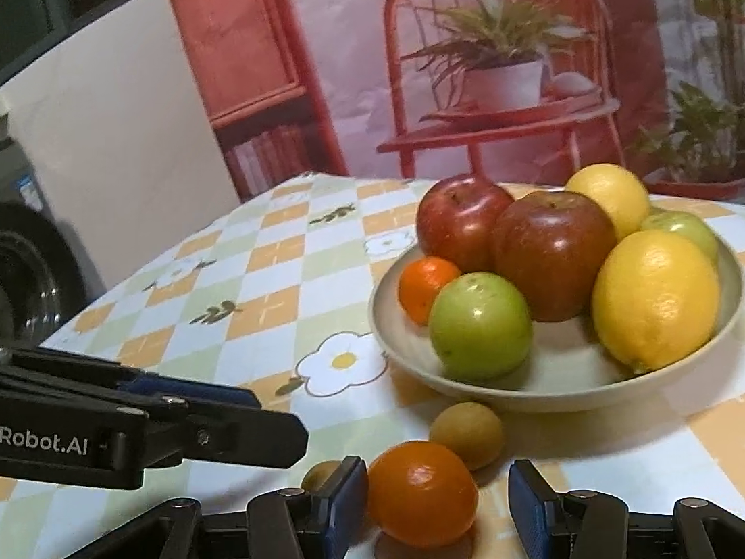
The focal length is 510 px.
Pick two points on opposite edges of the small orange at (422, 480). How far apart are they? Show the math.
True size ≈ 3.1 cm
Opposite edges: (421, 547), (424, 441)
Size in pixels = √((424 - 421)² + (547 - 441)²) = 106 px
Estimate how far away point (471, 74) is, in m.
0.785
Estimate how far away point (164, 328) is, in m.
0.367
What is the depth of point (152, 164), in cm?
105.3
